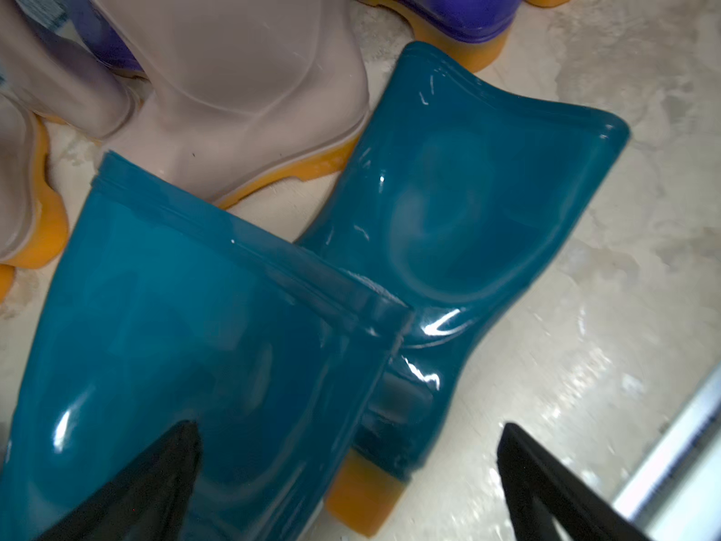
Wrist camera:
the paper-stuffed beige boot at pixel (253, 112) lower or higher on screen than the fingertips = higher
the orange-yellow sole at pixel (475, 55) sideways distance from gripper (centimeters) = 10.1 right
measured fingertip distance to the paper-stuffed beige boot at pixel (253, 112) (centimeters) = 19.1
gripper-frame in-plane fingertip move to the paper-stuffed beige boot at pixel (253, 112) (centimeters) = 6.3 left, 8.1 up
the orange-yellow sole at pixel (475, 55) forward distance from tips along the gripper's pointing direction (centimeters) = 22.7
